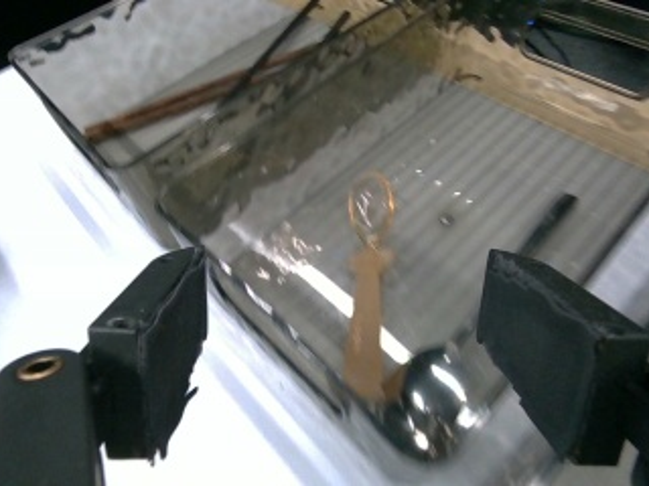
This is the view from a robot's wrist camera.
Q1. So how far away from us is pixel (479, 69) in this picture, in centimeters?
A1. 33.0 centimeters

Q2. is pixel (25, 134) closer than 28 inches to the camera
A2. Yes

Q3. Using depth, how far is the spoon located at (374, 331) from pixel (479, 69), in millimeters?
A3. 219 millimeters

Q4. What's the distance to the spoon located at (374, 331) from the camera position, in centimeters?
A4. 22.9 centimeters

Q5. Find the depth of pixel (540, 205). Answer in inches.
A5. 10.5 inches

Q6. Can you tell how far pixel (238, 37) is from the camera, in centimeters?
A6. 38.5 centimeters

